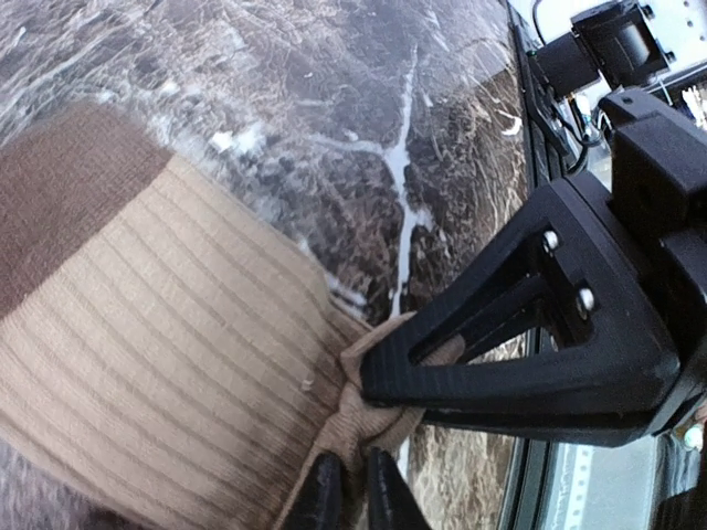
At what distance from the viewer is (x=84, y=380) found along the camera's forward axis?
64mm

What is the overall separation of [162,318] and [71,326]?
0.021 m

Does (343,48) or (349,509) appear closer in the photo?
(349,509)

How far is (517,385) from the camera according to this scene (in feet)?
0.245

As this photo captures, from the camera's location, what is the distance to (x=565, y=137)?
318 millimetres

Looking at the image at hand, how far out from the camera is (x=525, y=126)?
27.4cm

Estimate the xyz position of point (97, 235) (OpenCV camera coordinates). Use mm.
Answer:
(-56, -7, 74)

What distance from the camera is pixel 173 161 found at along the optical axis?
9.5 cm

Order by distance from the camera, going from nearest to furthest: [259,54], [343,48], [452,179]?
[259,54] < [343,48] < [452,179]

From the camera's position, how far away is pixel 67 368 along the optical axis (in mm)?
62

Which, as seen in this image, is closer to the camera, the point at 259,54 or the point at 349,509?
the point at 349,509

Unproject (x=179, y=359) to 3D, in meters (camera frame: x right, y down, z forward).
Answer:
(-0.037, 0.021, 0.079)

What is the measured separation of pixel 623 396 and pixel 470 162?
15.8 centimetres

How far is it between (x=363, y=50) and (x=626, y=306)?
0.518 ft

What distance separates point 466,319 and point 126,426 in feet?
0.298

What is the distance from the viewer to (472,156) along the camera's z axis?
197 millimetres

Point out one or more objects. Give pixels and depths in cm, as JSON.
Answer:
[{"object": "tan sock", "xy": [166, 353], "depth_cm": 7.7}]

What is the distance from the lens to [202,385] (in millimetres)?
81
